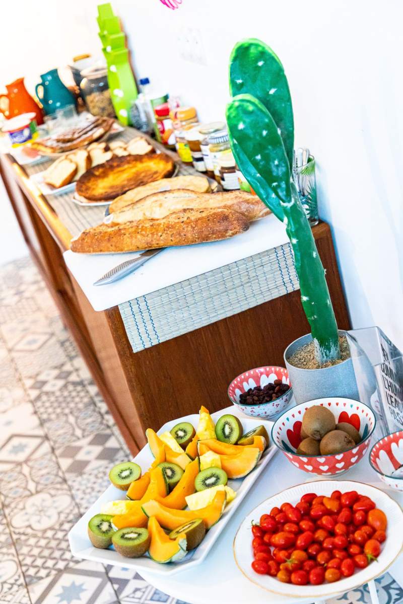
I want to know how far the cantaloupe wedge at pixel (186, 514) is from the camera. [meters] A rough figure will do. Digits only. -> 1.5
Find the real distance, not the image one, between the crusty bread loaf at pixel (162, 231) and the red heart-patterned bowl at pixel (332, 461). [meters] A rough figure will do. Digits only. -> 0.6
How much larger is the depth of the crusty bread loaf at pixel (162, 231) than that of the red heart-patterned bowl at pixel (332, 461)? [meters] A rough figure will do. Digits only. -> 0.4
